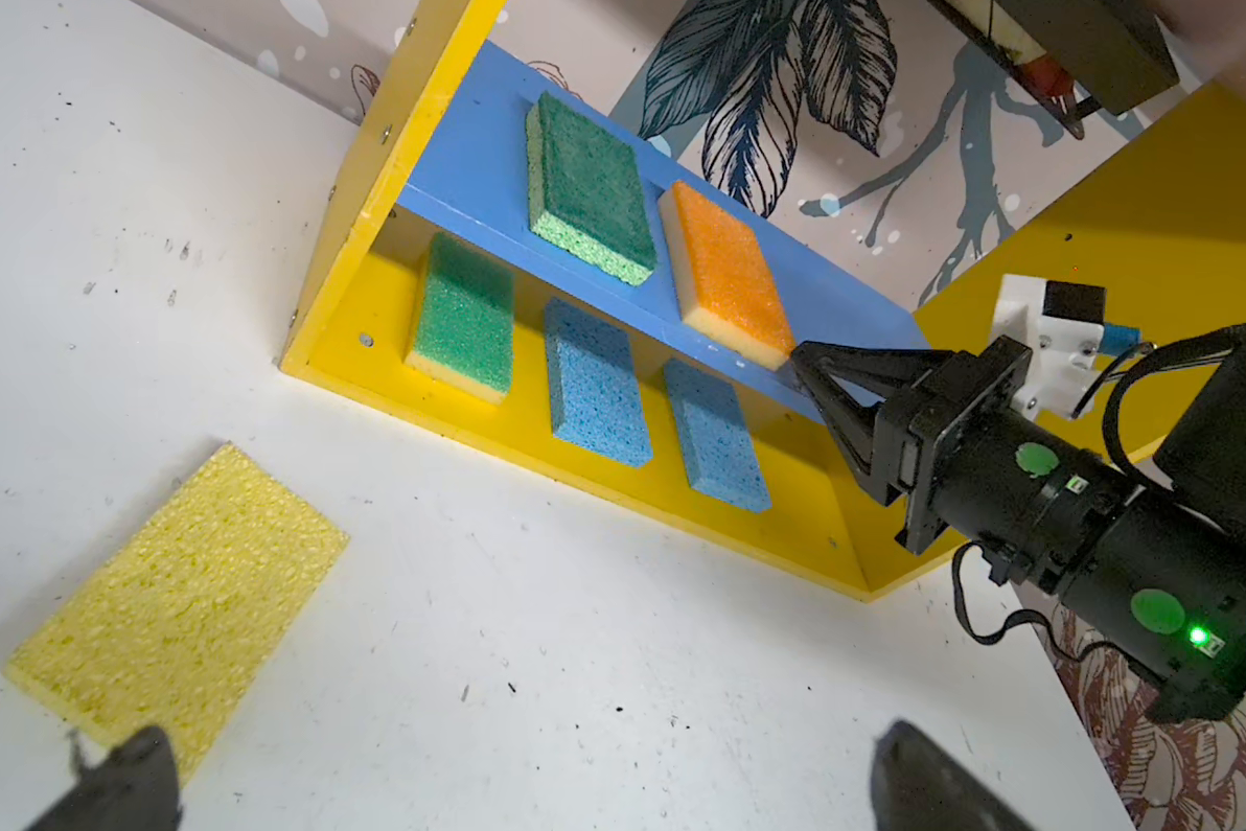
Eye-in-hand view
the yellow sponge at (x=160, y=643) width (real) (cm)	7.3
